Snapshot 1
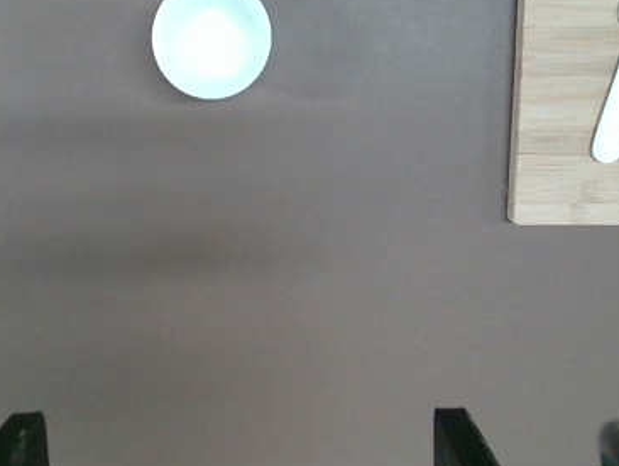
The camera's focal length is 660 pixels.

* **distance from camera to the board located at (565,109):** 488 mm
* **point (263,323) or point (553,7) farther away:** Point (263,323)
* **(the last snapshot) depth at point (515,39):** 485 mm
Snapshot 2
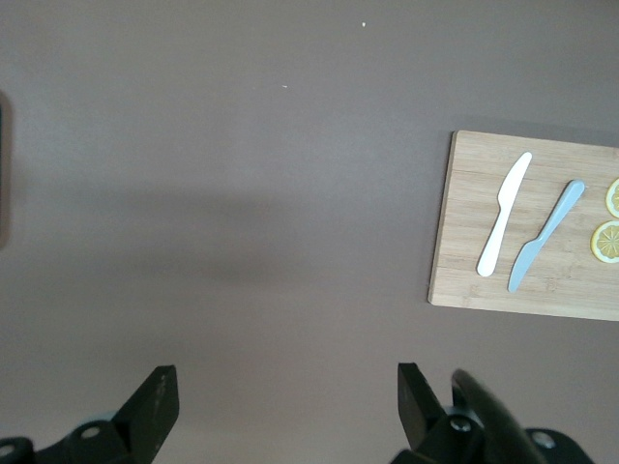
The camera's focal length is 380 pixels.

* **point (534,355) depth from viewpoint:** 548 mm
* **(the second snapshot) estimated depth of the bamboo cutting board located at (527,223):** 505 mm
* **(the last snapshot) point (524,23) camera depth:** 477 mm
